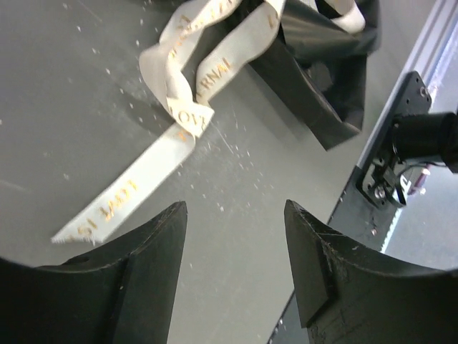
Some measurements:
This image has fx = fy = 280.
What's the horizontal offset of the bright cream ribbon at (162, 61) from the tool tip in this view?
a. 0.042 m to the right b. 0.042 m to the left
Answer: b. 0.042 m to the left
How far must the end effector move forward until its tips are level with the bright cream ribbon at (162, 61)?
a. 0.072 m b. 0.046 m
Answer: a. 0.072 m
